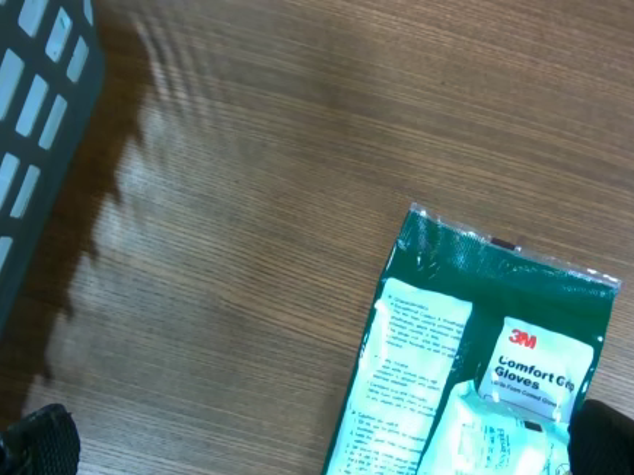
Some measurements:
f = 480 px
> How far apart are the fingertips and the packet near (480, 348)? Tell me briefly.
About 197 mm from the packet near (480, 348).
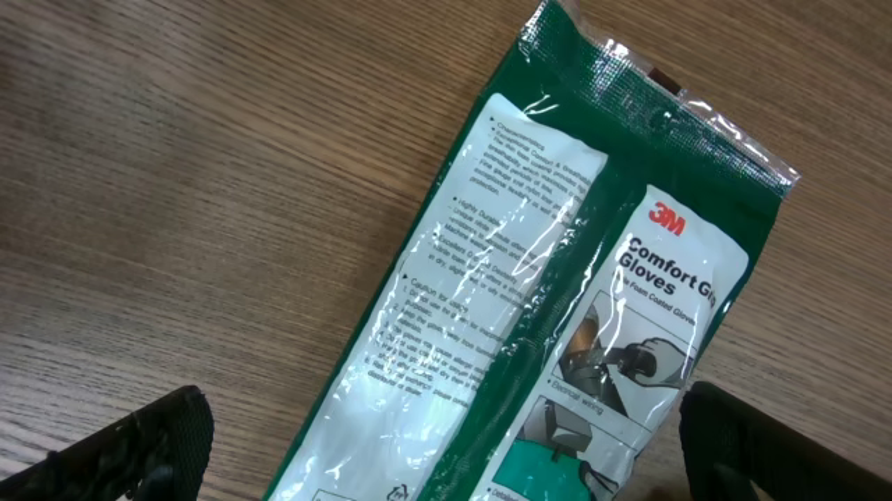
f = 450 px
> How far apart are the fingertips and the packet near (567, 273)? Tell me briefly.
About 96 mm from the packet.
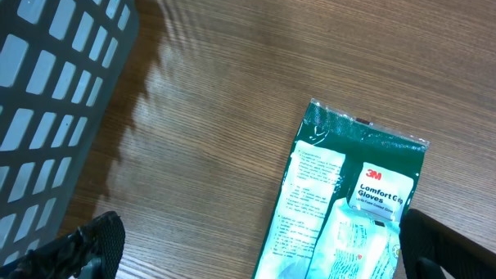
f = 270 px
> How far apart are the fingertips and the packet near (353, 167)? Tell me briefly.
About 199 mm from the packet near (353, 167).
